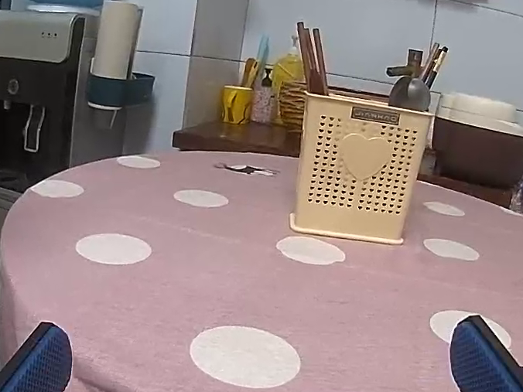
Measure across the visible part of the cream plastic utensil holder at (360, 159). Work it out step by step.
Physical size ≈ 13.5 cm
Opposite edges: (298, 161), (416, 177)
Size in the image = √((416 - 298)² + (177 - 161)²) = 119 px
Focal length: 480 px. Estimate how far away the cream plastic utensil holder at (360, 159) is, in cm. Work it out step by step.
Distance from the camera = focal length · physical size / size in the image = 480 · 13.5 / 119 = 54.5 cm
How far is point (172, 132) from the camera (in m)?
1.191
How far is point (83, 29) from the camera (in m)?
0.918
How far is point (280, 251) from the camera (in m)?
0.474
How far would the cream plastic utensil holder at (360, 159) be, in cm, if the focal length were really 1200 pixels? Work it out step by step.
Distance from the camera = focal length · physical size / size in the image = 1200 · 13.5 / 119 = 136.1 cm
